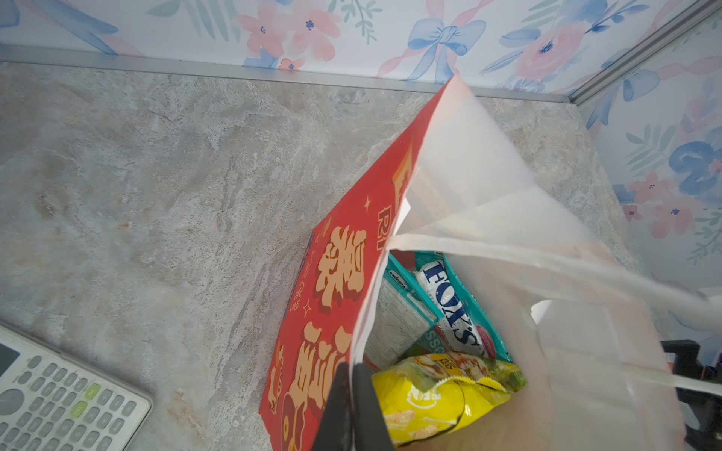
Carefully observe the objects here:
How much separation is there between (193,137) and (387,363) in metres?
0.345

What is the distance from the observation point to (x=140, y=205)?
0.958ft

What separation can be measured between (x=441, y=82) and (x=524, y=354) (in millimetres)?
515

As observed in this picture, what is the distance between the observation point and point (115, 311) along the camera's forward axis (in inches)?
10.24

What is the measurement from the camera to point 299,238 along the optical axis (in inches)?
13.40

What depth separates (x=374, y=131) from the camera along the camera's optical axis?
1.401 ft

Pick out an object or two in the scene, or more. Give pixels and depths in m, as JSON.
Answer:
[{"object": "yellow packet", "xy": [437, 394], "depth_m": 0.143}]

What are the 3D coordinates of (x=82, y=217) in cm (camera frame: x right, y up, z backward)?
(-29.4, 1.4, -27.2)

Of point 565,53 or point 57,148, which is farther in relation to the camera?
point 565,53

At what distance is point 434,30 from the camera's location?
425 millimetres

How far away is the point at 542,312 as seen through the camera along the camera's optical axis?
17.7 centimetres

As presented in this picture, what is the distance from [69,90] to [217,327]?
1.044ft

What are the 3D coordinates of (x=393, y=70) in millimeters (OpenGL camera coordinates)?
(72, 285, -480)

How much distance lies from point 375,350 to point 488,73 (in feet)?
1.962

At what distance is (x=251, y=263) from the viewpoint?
0.313 metres

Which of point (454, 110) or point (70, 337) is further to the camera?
point (70, 337)

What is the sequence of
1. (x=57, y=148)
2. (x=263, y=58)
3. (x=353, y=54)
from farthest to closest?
(x=353, y=54)
(x=263, y=58)
(x=57, y=148)

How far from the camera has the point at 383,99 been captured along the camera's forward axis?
1.480ft
